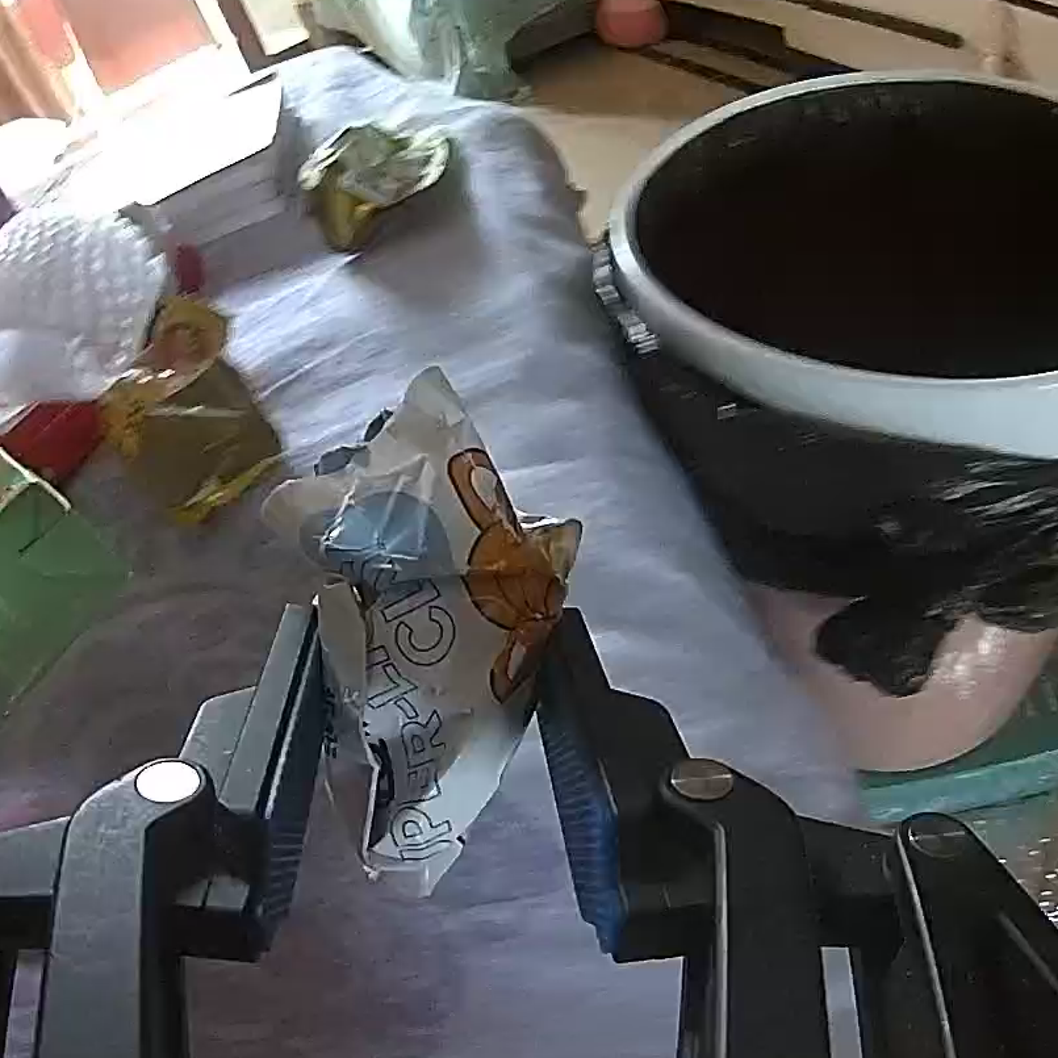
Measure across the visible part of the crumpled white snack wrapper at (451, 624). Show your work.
Physical size ≈ 3.4 cm
Edges: (325, 659), (565, 594)
Size in pixels = √((565 − 325)² + (659 − 594)²) = 249 px
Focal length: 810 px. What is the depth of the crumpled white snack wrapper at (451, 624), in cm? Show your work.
Depth = focal length × physical size ÷ size in pixels = 810 × 3.4 ÷ 249 = 11.1 cm
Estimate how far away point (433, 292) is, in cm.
27.2
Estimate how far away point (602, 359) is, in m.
0.23
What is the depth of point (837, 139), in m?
0.27
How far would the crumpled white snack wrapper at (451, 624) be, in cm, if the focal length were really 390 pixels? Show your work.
Depth = focal length × physical size ÷ size in pixels = 390 × 3.4 ÷ 249 = 5.3 cm
